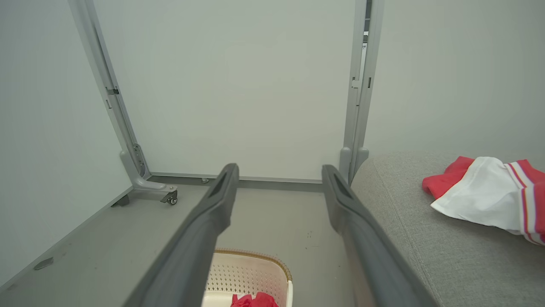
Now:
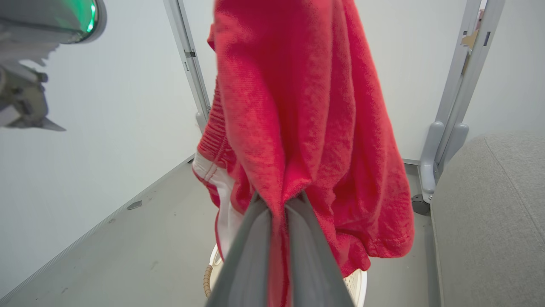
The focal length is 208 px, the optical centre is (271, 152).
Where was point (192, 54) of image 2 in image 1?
[115, 92]
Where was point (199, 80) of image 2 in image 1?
[124, 118]
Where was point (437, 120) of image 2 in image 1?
[344, 146]
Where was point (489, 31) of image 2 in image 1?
[370, 77]
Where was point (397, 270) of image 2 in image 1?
[326, 283]
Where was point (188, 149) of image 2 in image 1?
[112, 191]
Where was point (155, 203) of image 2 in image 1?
[69, 258]
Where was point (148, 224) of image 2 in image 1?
[61, 285]
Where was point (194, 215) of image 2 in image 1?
[119, 265]
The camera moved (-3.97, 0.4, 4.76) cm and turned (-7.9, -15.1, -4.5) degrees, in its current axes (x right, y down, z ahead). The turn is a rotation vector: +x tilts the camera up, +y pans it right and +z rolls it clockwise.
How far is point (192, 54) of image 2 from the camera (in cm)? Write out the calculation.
Match in image 1: (115, 92)
Lens distortion: small
Without the rotation = (115, 92) rotated by (7.9, 15.1, 4.5) degrees = (188, 61)
Parallax in y = 61 − 54 = 7 px, too small to triangulate
Depth ≈ 94.2 cm
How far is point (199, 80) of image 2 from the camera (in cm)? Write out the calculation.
Match in image 1: (124, 118)
Lens distortion: small
Without the rotation = (124, 118) rotated by (7.9, 15.1, 4.5) degrees = (195, 86)
Parallax in y = 86 − 80 = 6 px, too small to triangulate
Depth ≈ 100.5 cm
